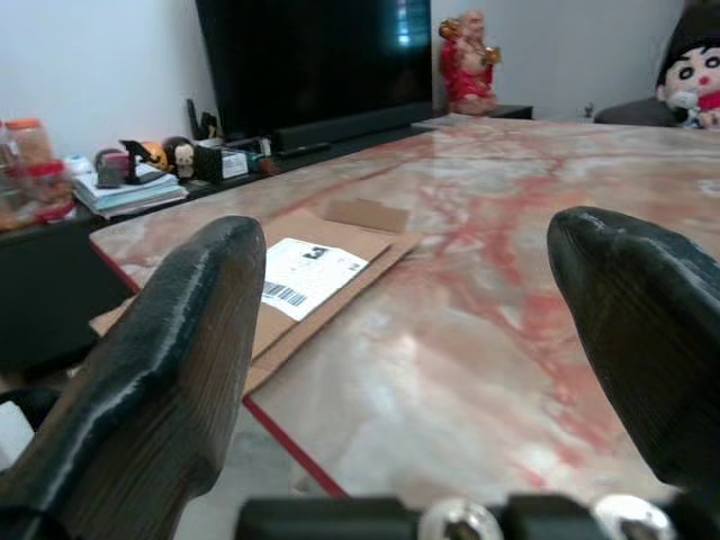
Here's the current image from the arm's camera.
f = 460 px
The straight-line distance between the cardboard @ (304, 277) and point (434, 164) is 15.5 in.
The cardboard @ (304, 277) has a depth from the camera of 14.5 in.
The distance from the camera to point (303, 227) exceeds that to point (461, 286) by 5.0 in.
Compared with point (309, 231), point (434, 164) is farther from the lens by 8.7 in.
